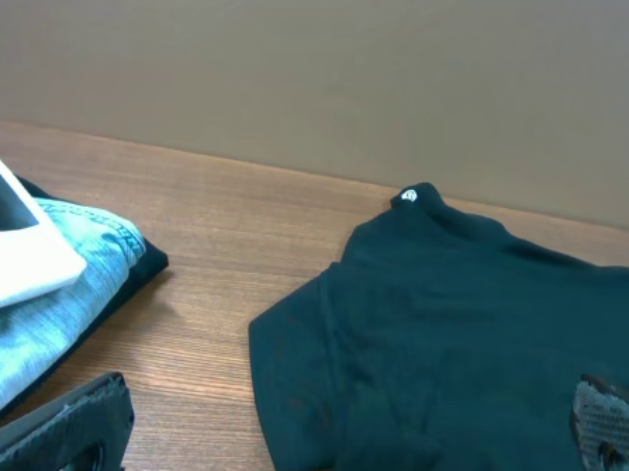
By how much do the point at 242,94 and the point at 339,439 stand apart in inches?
16.55

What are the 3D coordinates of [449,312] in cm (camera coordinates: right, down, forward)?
(12.1, 6.9, 39.9)

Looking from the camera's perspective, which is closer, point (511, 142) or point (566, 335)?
point (566, 335)

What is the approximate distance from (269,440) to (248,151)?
407 millimetres

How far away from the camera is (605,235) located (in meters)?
0.62

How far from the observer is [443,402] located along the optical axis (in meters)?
0.31

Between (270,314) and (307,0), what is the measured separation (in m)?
0.35

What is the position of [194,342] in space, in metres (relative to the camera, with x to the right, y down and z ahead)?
(-0.083, 0.075, 0.330)

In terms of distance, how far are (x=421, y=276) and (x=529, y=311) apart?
0.11 m

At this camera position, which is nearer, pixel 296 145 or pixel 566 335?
pixel 566 335

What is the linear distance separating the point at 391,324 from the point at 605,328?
0.23m

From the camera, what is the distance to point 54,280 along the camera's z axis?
237 millimetres

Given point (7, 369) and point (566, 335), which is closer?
point (7, 369)

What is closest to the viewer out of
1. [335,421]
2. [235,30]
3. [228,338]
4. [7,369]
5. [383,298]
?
[7,369]

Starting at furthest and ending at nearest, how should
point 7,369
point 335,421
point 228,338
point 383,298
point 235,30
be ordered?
point 235,30 → point 383,298 → point 228,338 → point 335,421 → point 7,369

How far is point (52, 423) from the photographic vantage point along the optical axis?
76mm

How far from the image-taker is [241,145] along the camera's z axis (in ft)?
1.96

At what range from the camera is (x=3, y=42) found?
1.772 feet

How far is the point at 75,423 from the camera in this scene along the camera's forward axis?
0.08 metres

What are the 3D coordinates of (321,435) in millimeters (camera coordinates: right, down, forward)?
(5, 121, 277)

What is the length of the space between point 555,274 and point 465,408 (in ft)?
0.82

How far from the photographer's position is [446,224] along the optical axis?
1.704ft

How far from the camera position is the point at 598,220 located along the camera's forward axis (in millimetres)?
638
